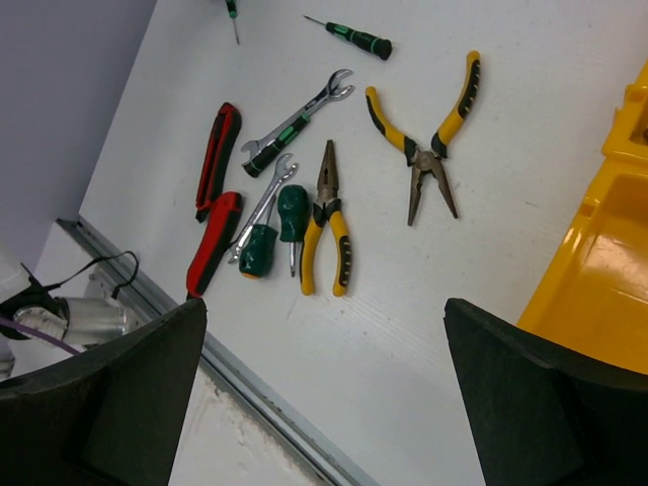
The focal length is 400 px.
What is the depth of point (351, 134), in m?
0.416
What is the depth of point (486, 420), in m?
0.111
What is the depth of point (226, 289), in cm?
48.4
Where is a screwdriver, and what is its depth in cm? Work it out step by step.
Position in the image: (294, 196)
Opposite edges: (294, 185), (294, 276)
Apparent size = 276 − 185 = 91 px
Physical size ≈ 9.6 cm
Distance from the camera = focal length × physical size ÷ apparent size = 400 × 9.6 ÷ 91 = 42.2 cm
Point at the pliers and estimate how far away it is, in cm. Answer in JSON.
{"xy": [426, 162], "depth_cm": 35.4}
